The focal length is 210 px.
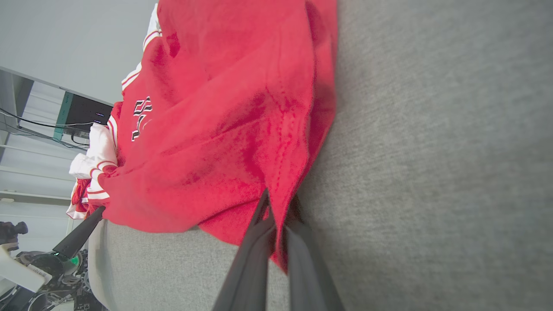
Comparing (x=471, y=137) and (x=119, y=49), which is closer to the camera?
(x=471, y=137)

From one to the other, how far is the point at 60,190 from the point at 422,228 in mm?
2527

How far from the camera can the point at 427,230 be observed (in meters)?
0.07

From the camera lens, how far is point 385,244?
0.07 meters

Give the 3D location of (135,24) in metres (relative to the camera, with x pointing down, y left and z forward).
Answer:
(-0.440, 0.418, 0.613)

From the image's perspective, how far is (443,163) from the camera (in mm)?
66

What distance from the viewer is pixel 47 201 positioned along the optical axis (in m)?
1.68

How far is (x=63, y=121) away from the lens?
4.022ft

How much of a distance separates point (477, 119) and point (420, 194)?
2.7 cm

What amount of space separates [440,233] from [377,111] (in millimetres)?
47

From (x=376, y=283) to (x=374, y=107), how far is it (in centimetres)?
6.5

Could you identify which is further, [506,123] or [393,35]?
[393,35]

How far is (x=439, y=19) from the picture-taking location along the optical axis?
0.07 m

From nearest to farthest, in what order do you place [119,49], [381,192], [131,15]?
[381,192] → [131,15] → [119,49]

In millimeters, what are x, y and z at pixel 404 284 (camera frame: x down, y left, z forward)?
(37, -42, 68)

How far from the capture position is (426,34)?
0.07m

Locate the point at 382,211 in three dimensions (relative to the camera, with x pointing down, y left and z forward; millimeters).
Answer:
(14, -38, 76)

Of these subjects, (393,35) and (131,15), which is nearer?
(393,35)

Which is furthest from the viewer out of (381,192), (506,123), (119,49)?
(119,49)

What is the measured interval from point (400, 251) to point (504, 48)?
0.07 meters

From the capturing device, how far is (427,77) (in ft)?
0.24

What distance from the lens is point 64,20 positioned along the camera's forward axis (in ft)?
1.90

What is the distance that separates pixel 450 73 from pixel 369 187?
0.04 m
